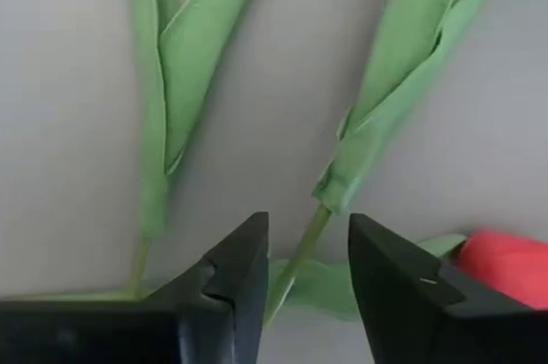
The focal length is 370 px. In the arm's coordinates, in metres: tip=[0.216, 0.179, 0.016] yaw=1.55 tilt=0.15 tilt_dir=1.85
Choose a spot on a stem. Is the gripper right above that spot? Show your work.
Stem: at (309, 240)
Going straight down, the gripper lands at: (301, 201)
Offset right in the picture ≈ 0.001 m
Offset up in the picture ≈ -0.009 m
Picture right, in the arm's axes = (cos(yaw), sin(yaw)) = (cos(1.55), sin(1.55)) = (0.021, 1.000)
Picture up, in the arm's axes = (-sin(yaw), cos(yaw)) = (-1.000, 0.021)
Move = offset right * picture right + offset up * picture up = 0.001 * (0.021, 1.000) + (-0.009) * (-1.000, 0.021) = (0.009, 0.001) m
New position = tip + move = (0.216, 0.179) + (0.009, 0.001) = (0.225, 0.180) m
Distance to move = sqrt(0.009^2 + 0.001^2) = 0.009 m
Lined up (within 0.02 m)? 0.009 < 0.02, so yes
